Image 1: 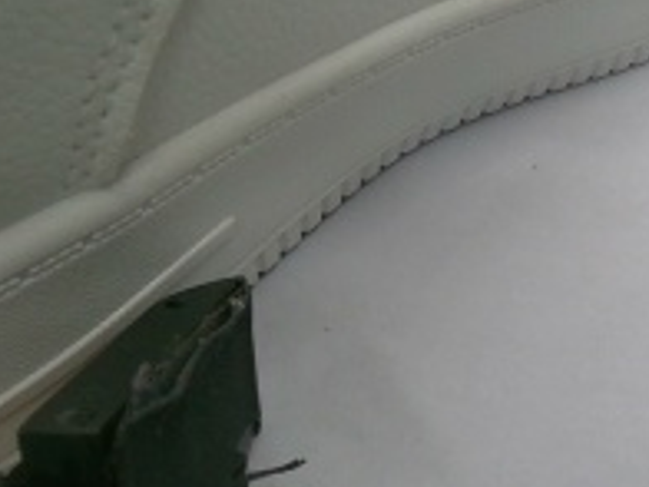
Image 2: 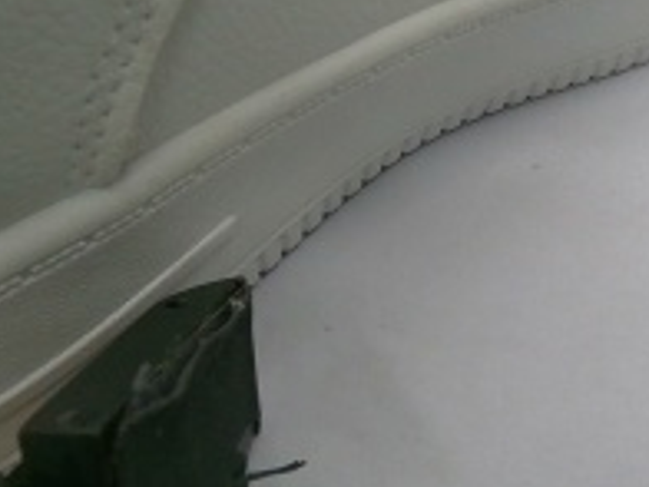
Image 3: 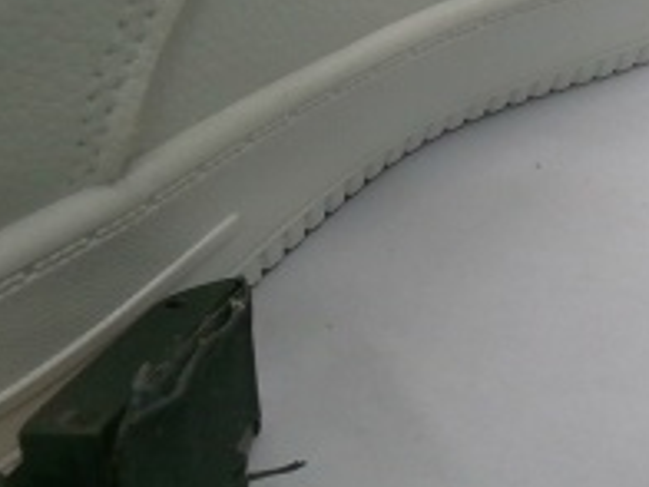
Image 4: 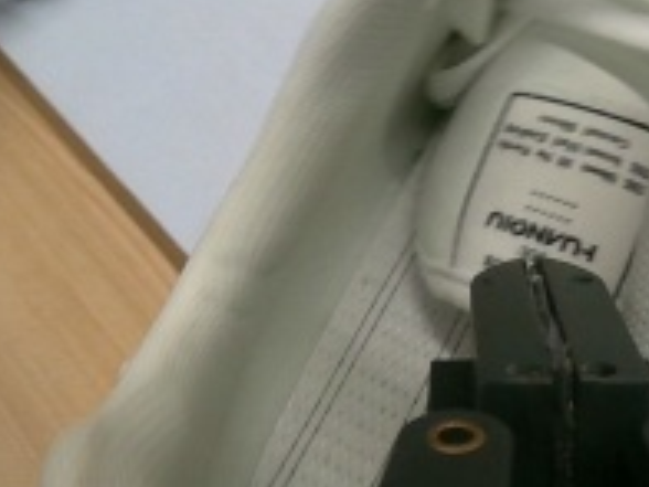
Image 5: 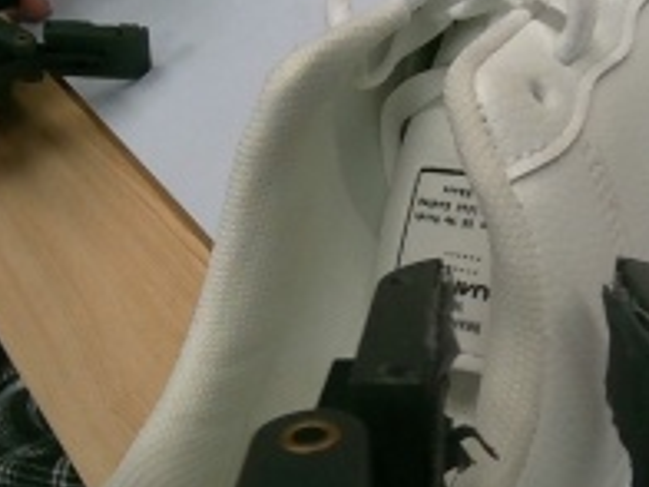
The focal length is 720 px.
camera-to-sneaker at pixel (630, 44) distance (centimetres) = 15
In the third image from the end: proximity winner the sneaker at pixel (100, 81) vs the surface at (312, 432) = sneaker at pixel (100, 81)
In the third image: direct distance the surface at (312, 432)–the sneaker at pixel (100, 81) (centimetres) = 5
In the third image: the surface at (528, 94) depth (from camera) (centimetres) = 14
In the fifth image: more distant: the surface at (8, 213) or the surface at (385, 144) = surface at (8, 213)
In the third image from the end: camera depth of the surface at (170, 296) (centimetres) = 9
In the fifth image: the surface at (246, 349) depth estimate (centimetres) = 15
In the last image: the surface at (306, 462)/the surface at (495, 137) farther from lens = surface at (495, 137)
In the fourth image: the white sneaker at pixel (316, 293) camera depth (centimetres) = 17
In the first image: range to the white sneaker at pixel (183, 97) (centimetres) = 9
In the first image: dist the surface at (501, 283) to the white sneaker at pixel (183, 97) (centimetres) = 6
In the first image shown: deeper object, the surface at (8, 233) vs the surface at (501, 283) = surface at (501, 283)
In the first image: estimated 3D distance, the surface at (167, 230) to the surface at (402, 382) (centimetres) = 4
